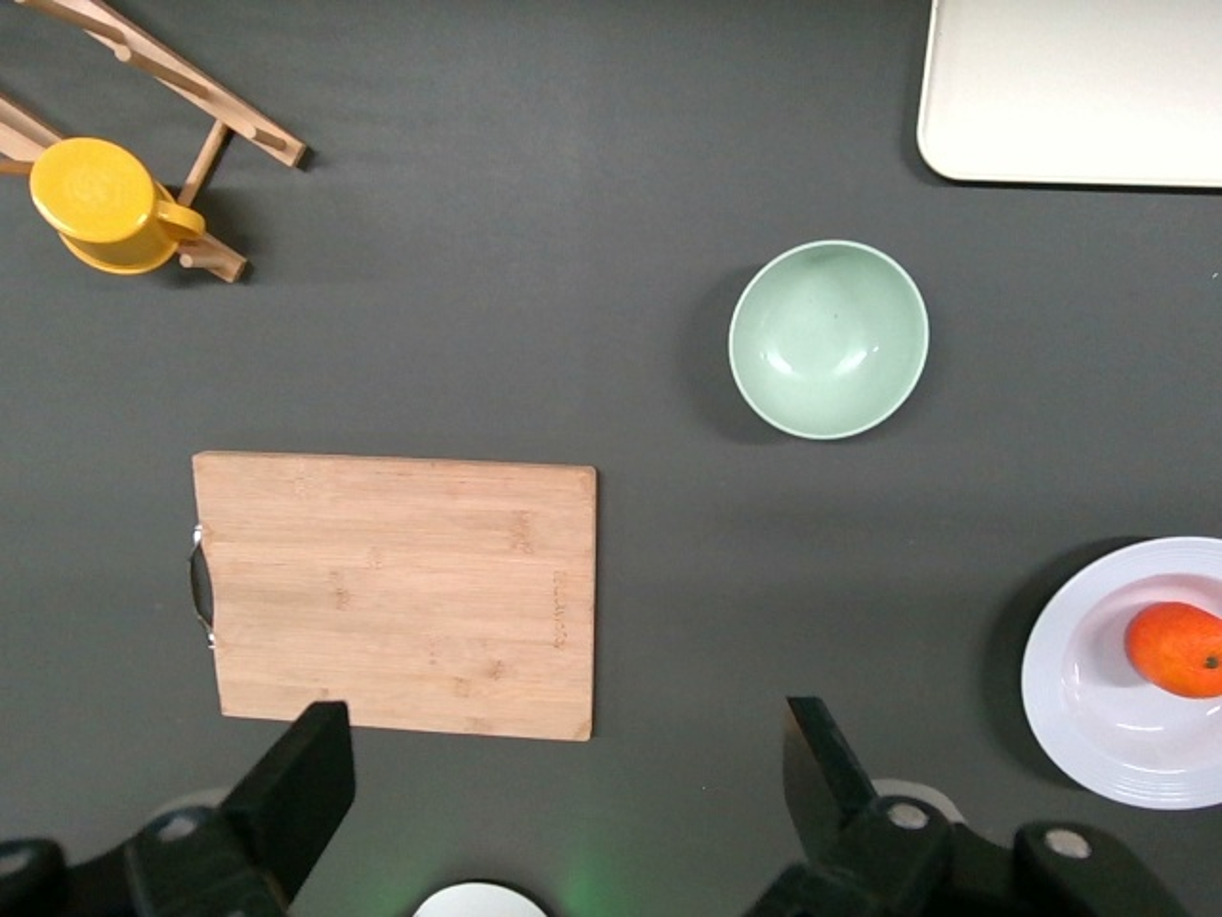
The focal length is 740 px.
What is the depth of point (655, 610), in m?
0.61
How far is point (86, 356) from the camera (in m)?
0.60
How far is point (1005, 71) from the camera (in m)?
0.50
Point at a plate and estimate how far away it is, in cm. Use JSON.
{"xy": [1142, 746], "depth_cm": 59.3}
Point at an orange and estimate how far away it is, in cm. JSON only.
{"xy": [1173, 639], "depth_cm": 54.5}
